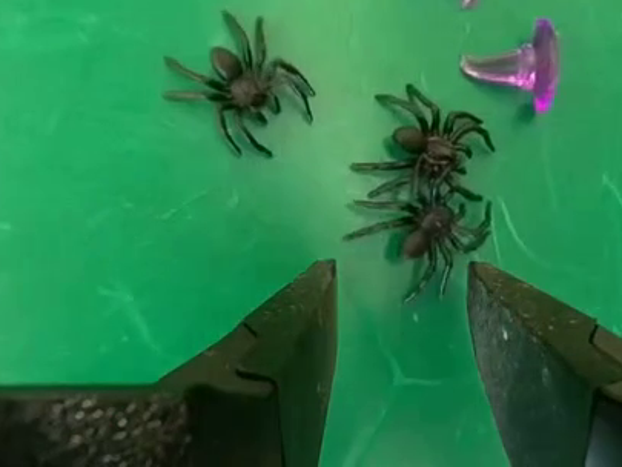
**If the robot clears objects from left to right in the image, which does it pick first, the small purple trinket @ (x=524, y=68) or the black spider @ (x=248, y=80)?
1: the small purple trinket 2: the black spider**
2: the black spider

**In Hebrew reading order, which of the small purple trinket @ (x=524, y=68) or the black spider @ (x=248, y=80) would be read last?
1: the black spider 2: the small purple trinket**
1: the black spider

